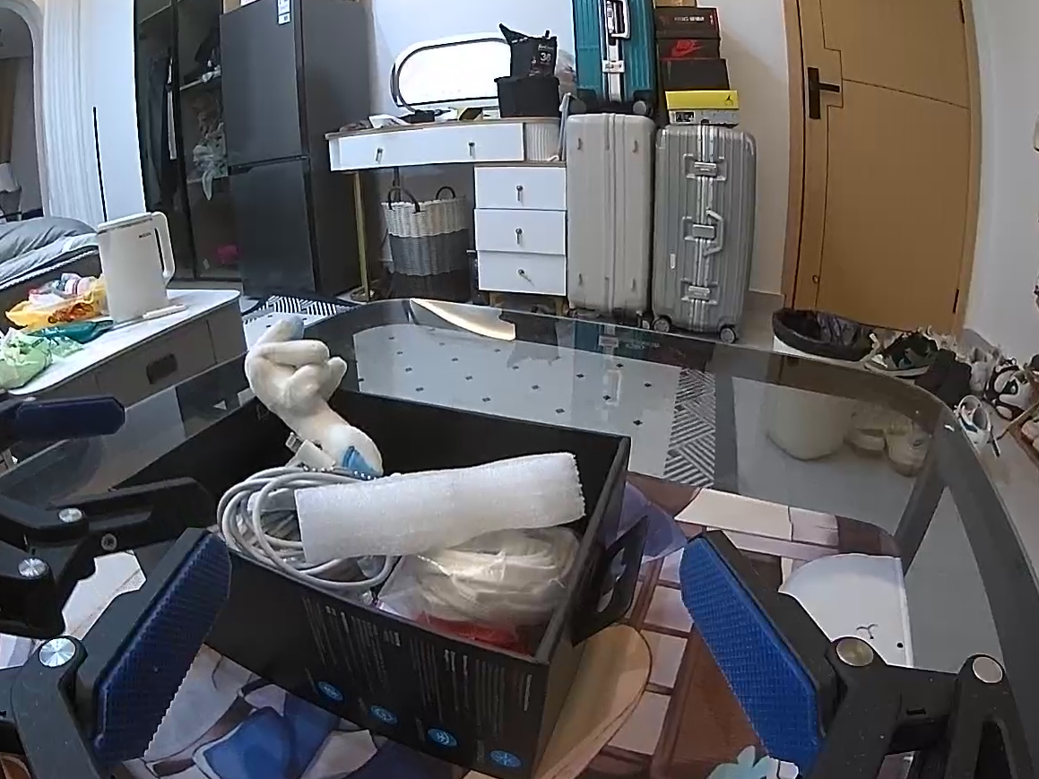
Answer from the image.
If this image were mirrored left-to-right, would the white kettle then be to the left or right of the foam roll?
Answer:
right
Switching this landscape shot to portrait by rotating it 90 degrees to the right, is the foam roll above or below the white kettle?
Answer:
below
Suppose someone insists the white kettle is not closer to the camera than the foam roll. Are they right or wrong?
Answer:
right
